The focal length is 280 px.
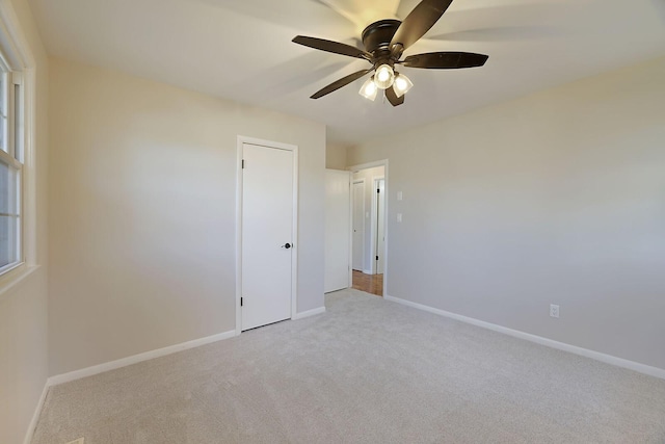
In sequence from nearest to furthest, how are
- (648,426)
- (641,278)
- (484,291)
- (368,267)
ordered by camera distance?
(648,426) < (641,278) < (484,291) < (368,267)

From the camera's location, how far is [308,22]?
5.68 feet

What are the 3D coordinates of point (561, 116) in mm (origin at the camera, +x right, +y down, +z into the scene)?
(2109, -966, 2586)

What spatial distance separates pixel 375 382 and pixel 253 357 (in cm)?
108

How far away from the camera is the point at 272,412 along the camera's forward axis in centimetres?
178

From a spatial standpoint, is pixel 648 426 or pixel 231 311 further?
pixel 231 311

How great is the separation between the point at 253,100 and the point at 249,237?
4.64 feet

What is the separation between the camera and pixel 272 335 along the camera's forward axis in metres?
2.91

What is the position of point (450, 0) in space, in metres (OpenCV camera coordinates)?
(0.48, -0.90, 1.14)

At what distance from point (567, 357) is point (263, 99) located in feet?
12.1

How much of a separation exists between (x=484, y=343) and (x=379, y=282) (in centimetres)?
260

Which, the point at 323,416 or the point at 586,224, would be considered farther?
the point at 586,224

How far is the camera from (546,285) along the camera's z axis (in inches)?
106

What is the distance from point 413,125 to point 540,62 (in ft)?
5.33

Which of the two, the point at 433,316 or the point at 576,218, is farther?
the point at 433,316

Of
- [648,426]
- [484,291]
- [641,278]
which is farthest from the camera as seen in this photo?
[484,291]

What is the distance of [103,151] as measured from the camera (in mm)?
2223

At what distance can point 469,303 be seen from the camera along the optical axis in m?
3.27

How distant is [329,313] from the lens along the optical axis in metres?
3.56

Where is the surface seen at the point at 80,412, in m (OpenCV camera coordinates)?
(-1.59, 1.20, 1.77)

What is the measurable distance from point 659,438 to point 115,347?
3.68 metres

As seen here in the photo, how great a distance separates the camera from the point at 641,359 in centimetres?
223

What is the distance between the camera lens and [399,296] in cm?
401
